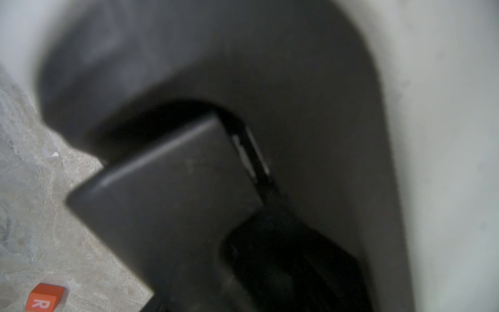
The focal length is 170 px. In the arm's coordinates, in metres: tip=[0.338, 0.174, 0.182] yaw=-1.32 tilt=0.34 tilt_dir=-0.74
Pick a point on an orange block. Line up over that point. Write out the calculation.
Orange block: pixel (44, 299)
Going straight down, the gripper lands at: (211, 167)
Offset right in the image ≈ -0.231 m
Offset up in the image ≈ -0.156 m
Image right, in the arm's axes = (cos(yaw), sin(yaw)) = (cos(-1.32), sin(-1.32)) = (0.248, -0.969)
Image up, in the arm's axes = (-sin(yaw), cos(yaw)) = (0.969, 0.248)
Move = offset right × image right + offset up × image up = -0.231 × (0.248, -0.969) + (-0.156) × (0.969, 0.248) = (-0.208, 0.185) m
Target = tip + move = (0.338, 0.174) + (-0.208, 0.185) = (0.130, 0.359) m
Distance to move = √((-0.208)² + 0.185²) = 0.278 m
Lined up before moving (within 0.02 m)? 0.278 ≥ 0.02, so no
